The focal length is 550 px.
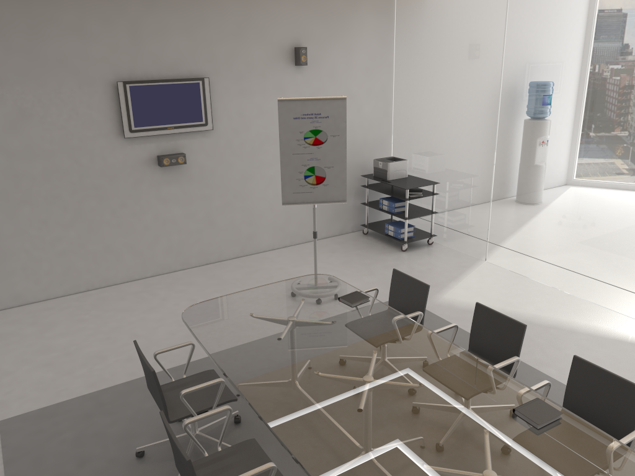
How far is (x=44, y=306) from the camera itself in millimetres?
5838

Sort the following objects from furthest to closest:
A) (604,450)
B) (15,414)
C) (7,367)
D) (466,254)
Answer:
(466,254) > (7,367) > (15,414) > (604,450)

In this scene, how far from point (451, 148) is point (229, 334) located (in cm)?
434

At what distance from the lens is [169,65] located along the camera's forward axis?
6010 millimetres

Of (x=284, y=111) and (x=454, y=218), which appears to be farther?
(x=454, y=218)

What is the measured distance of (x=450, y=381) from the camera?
3.12 m

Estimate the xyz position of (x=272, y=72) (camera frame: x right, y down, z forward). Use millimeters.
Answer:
(-545, -2010, 6662)

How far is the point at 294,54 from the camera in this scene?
675cm

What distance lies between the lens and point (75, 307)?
5.79 meters

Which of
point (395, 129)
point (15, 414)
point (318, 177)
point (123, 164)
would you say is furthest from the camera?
point (395, 129)

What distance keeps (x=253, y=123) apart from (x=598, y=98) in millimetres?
3754

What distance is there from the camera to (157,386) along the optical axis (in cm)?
318

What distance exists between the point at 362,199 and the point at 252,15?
2916mm

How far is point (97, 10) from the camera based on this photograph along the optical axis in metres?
5.50

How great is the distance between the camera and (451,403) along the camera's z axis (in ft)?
9.59

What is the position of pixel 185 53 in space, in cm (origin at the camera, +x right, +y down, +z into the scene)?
(-146, -203, 606)

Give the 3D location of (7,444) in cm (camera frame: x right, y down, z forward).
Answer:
(-212, 142, 376)

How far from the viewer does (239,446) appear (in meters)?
3.07

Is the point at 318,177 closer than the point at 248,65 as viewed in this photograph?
Yes

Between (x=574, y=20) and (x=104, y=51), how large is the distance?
15.3 feet

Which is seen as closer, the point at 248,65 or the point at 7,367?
the point at 7,367

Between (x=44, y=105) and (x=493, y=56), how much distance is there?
4781 mm

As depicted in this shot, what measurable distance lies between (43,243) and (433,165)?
15.7 ft
